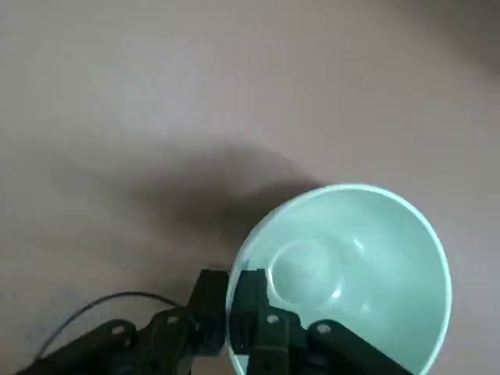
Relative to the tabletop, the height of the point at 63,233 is 0.0 cm.
